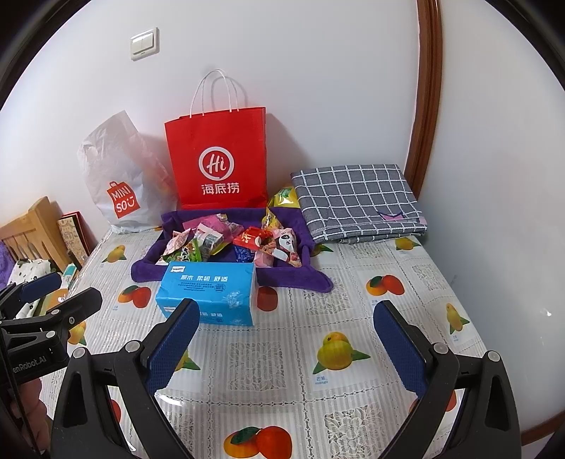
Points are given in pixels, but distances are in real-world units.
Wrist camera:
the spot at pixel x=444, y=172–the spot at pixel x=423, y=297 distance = 38.5 cm
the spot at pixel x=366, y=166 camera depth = 57.7 cm
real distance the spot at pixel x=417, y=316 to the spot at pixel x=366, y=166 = 43.5 cm
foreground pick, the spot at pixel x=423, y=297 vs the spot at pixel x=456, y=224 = the spot at pixel x=423, y=297
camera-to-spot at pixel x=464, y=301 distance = 42.4 cm
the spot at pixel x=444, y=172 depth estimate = 48.6 cm
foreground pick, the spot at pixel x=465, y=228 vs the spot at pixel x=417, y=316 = the spot at pixel x=417, y=316
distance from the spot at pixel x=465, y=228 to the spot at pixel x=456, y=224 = 3.9 cm
